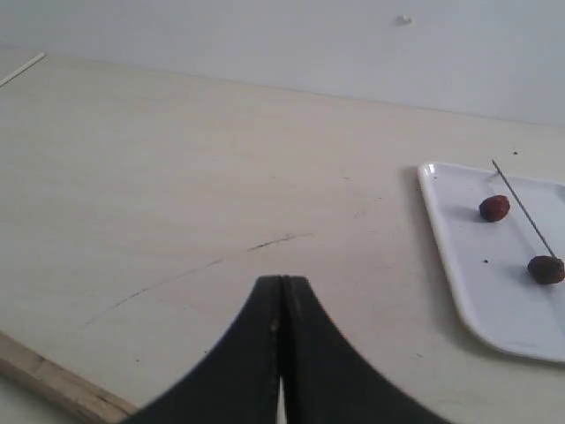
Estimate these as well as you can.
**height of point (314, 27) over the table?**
Its height is 0.097 metres.

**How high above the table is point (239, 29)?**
Its height is 0.079 metres.

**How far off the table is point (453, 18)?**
Its height is 0.135 metres.

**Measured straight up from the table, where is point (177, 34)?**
It's 0.060 metres up.

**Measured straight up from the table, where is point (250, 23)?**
It's 0.091 metres up.

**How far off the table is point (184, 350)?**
It's 0.000 metres up.

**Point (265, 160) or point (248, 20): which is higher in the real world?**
It's point (248, 20).

